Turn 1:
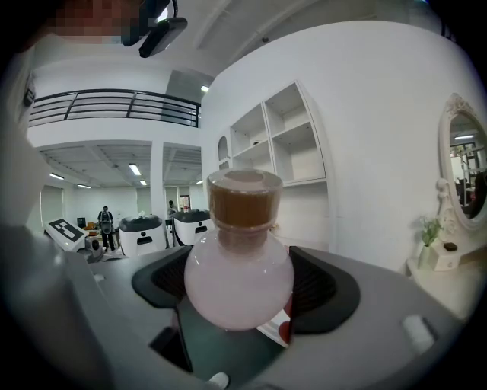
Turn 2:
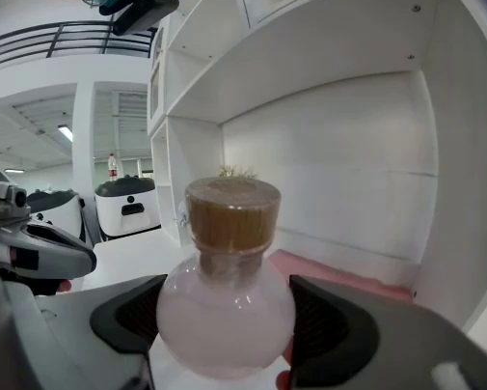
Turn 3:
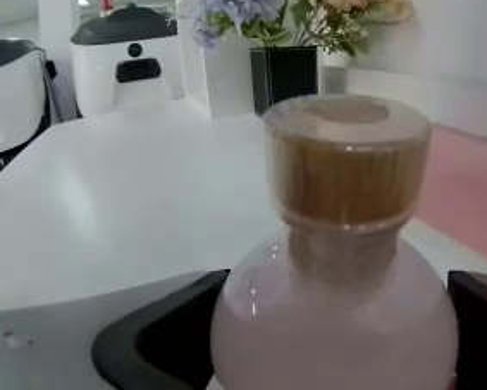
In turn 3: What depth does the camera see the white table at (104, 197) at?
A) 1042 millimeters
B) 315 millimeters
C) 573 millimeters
B
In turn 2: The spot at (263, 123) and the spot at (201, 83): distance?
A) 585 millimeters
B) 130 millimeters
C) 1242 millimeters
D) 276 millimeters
D
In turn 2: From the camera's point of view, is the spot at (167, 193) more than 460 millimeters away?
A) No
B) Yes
B
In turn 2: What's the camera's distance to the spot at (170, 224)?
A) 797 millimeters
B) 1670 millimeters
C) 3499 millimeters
A
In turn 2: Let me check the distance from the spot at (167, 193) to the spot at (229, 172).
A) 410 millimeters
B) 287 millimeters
A
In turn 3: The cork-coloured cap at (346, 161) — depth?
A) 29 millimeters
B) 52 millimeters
B
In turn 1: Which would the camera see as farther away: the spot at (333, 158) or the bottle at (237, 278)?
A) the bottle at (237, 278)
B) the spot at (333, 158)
B
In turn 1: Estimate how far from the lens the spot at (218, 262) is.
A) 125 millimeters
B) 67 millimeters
B
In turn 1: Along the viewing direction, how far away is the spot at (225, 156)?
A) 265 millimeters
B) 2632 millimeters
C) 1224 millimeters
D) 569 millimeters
C
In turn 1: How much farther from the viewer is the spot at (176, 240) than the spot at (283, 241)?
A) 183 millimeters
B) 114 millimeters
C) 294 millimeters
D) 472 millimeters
D
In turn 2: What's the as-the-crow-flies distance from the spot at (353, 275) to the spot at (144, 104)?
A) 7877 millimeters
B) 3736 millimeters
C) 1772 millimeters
B
